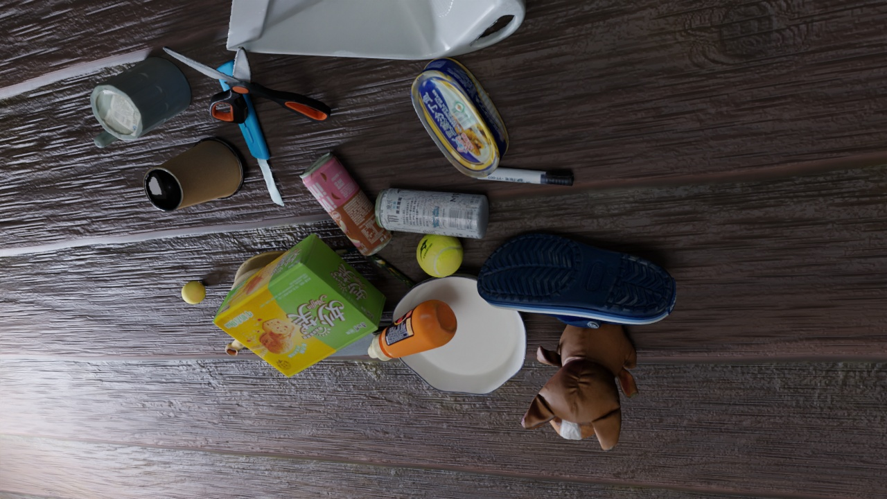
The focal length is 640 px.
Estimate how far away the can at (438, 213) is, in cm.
85.4
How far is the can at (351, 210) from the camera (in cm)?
89.1
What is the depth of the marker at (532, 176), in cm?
80.3
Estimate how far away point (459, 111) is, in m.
0.743
